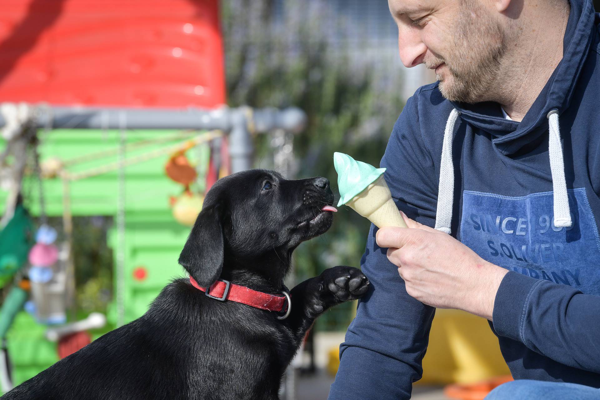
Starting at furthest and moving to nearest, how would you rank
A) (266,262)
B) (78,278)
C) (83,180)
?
(78,278) > (83,180) > (266,262)

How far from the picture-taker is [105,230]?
20.0 ft

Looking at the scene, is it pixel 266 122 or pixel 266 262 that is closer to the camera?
pixel 266 262

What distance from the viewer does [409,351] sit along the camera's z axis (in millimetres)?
1611

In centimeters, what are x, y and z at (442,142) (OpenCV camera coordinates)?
(41, -16, 162)

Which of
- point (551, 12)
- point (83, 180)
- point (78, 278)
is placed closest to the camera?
point (551, 12)

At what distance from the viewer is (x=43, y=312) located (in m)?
3.41

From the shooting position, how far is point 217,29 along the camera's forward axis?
4.50 meters

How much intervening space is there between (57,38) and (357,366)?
13.0 ft

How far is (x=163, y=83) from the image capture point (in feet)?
14.3

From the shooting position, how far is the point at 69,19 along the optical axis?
14.9 feet

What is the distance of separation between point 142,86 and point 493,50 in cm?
337

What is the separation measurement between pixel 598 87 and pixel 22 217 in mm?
2837

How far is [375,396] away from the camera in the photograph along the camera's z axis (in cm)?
156

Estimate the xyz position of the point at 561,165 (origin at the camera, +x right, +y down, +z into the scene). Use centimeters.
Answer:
(63, -8, 137)

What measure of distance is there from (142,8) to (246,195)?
313 cm

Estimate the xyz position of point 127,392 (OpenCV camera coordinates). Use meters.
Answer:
(-0.50, 0.56, 1.66)

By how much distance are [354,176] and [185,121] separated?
190 cm

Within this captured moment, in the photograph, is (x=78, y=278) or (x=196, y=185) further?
(x=78, y=278)

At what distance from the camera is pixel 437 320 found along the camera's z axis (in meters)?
5.05

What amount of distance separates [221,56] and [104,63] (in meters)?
0.91

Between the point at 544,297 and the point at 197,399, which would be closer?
the point at 544,297

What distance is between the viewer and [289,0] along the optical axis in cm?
730
